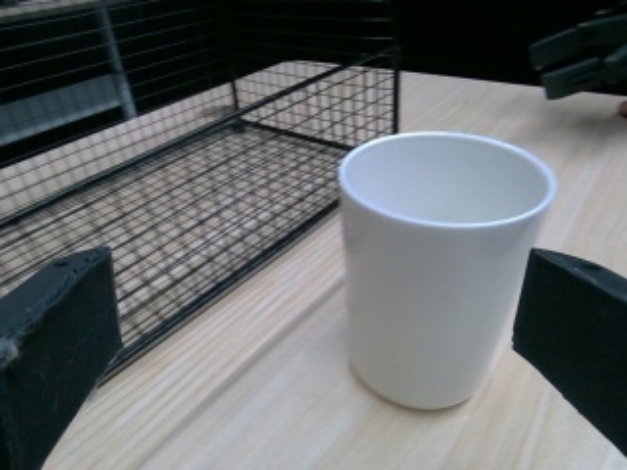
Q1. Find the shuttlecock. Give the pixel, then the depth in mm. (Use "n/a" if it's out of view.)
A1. n/a

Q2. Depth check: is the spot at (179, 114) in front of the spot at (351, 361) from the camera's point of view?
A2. No

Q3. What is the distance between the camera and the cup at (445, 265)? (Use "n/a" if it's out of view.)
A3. Approximately 136 mm

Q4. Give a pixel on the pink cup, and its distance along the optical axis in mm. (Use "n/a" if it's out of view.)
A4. n/a

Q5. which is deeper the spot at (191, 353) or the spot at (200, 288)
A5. The spot at (200, 288)

